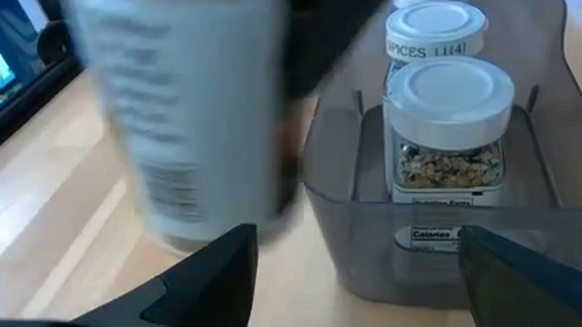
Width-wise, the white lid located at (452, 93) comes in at 43 millimetres.
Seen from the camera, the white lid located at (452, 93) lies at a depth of 153 millimetres.
